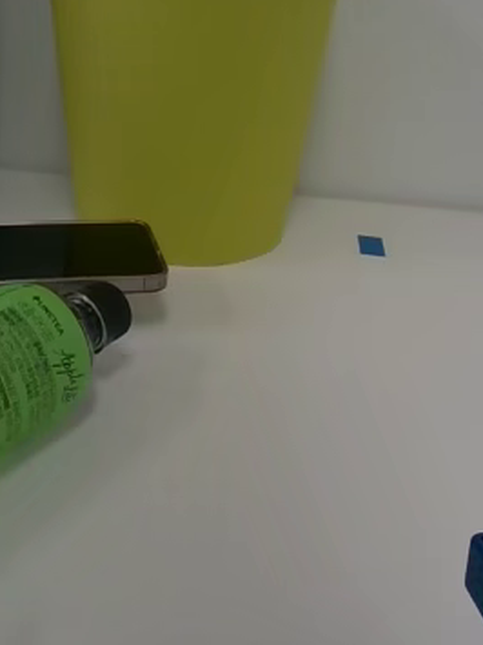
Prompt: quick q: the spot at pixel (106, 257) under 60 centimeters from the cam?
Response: yes

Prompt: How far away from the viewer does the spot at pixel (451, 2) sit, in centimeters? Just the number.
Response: 56.9

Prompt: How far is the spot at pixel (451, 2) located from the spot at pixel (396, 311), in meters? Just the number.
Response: 0.272

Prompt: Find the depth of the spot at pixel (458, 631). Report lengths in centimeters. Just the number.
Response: 24.6

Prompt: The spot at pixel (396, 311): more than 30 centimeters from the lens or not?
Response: yes

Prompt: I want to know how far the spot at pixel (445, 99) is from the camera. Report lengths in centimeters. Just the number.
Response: 60.5

